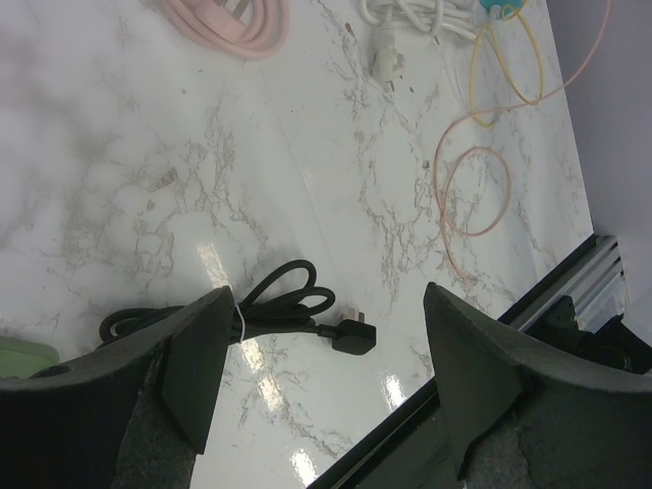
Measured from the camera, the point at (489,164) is 51.8 cm away.
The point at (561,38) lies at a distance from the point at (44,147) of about 72.9 cm.
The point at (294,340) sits 35.9 cm from the camera.
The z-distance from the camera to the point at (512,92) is 55.0 cm.
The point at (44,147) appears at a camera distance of 25.7 cm.
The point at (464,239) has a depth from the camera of 49.0 cm.
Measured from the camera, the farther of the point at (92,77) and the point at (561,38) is the point at (561,38).
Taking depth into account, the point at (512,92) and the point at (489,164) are 12.1 cm apart.
